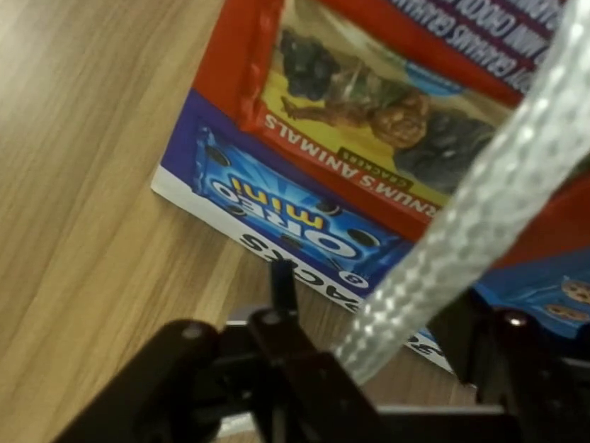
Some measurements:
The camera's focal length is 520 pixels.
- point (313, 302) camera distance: 11.9 in
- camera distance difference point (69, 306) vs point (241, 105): 3.4 in
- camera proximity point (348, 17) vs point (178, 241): point (348, 17)
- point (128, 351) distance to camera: 10.0 in
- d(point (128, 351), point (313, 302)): 4.2 in
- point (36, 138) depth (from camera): 10.2 in
